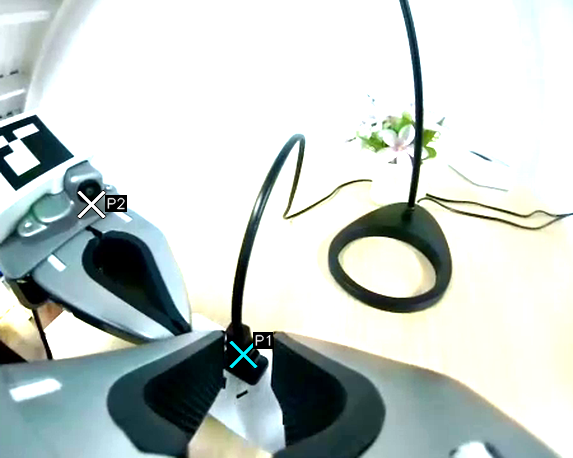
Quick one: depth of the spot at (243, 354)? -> Approximately 99 mm.
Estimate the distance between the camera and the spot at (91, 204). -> It's 88 mm away.
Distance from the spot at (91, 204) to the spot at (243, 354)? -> About 143 mm.
